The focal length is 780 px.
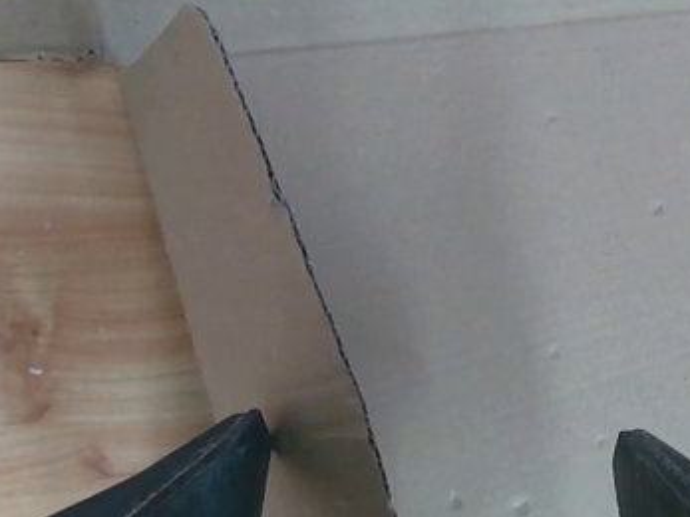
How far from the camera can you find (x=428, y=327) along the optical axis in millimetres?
190

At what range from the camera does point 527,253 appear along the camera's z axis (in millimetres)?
202

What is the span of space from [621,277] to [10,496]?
0.16 meters

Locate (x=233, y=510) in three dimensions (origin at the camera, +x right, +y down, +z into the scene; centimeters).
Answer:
(-1.8, 4.1, 12.7)

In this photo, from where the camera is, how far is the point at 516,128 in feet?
0.69

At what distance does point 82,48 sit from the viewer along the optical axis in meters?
0.18

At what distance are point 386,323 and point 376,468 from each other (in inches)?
2.65

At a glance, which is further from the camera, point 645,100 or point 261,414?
point 645,100

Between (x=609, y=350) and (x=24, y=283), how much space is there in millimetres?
144

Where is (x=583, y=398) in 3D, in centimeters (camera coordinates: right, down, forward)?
(6.2, 3.6, 19.6)

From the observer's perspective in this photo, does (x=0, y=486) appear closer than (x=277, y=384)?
No

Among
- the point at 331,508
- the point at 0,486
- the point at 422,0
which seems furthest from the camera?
the point at 422,0

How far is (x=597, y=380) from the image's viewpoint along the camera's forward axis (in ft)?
0.65

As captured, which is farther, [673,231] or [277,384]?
[673,231]

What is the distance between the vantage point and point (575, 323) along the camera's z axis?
0.658 feet

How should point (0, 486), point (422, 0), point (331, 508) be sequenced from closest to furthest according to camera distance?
point (331, 508), point (0, 486), point (422, 0)

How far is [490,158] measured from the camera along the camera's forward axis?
0.677ft

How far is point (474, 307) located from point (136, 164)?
0.284 ft

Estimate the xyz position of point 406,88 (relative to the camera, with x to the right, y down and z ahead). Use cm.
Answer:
(1.6, -4.3, 20.4)

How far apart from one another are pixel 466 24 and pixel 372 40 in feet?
0.09

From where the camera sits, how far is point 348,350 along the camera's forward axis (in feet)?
0.60

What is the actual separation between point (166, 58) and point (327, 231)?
0.170 feet

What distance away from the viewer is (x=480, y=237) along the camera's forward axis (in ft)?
0.66
